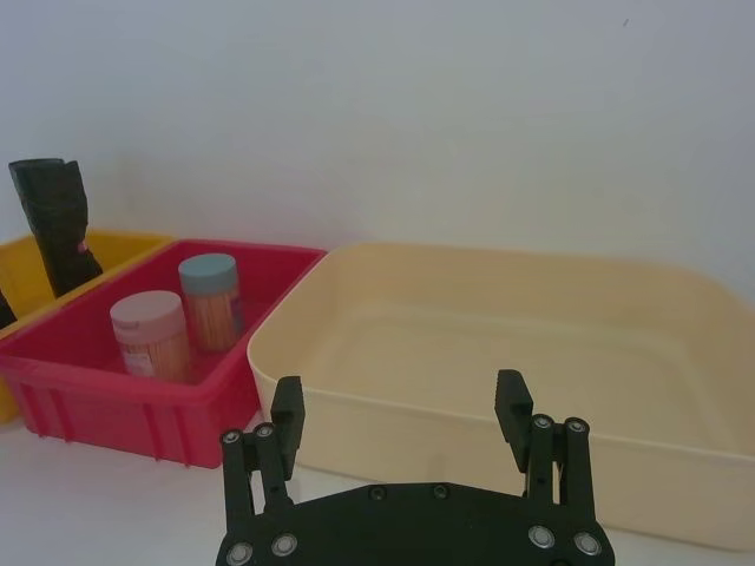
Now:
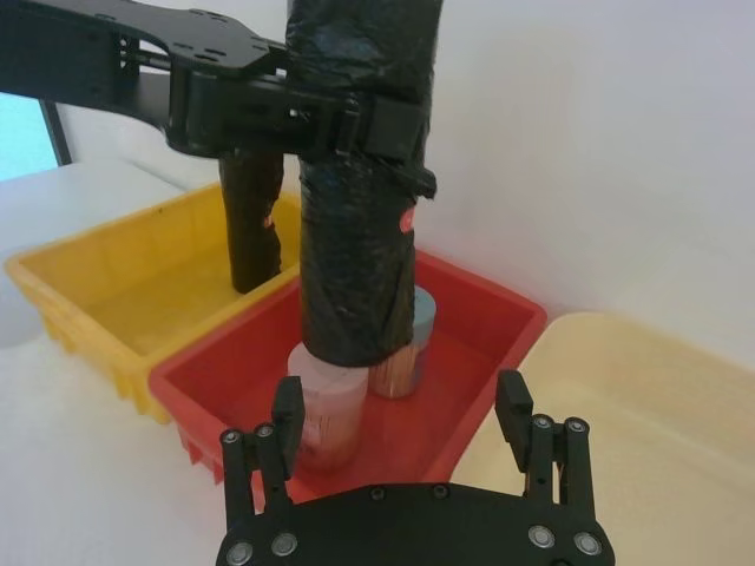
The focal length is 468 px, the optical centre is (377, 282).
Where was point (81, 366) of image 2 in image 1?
out of view
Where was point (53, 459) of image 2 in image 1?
out of view
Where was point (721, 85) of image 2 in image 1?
[371, 66]
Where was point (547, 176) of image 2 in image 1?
[296, 154]
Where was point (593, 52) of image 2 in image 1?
[293, 61]
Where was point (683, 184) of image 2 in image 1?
[378, 134]
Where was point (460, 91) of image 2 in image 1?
[217, 108]
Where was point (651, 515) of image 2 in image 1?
[430, 362]
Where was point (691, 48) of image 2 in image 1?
[347, 47]
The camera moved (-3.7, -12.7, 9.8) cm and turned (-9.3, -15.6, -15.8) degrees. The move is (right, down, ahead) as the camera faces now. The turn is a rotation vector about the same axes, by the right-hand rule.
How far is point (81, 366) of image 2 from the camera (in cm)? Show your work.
Match in image 1: out of view, so can't triangulate
Depth by eye: about 36.8 cm
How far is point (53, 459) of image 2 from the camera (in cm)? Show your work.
Match in image 1: out of view, so can't triangulate
Depth by eye: about 30.5 cm
